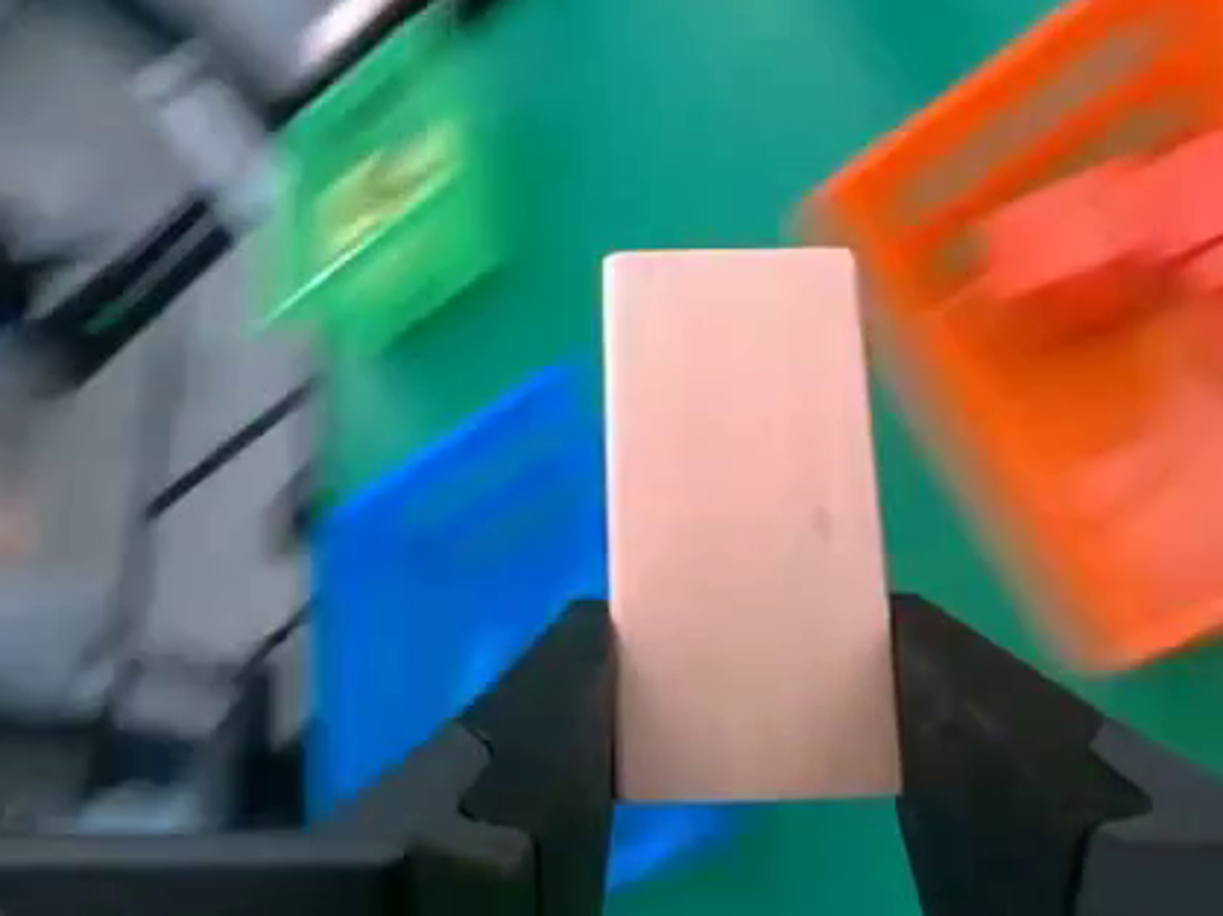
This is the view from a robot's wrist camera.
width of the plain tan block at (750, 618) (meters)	0.028
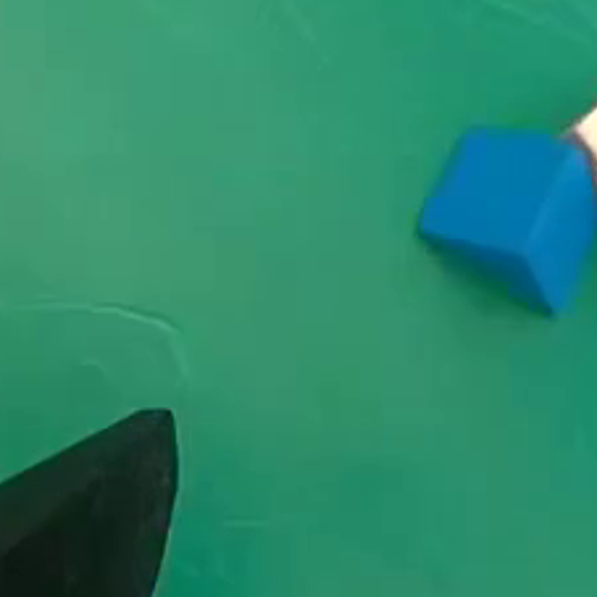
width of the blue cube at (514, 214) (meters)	0.037
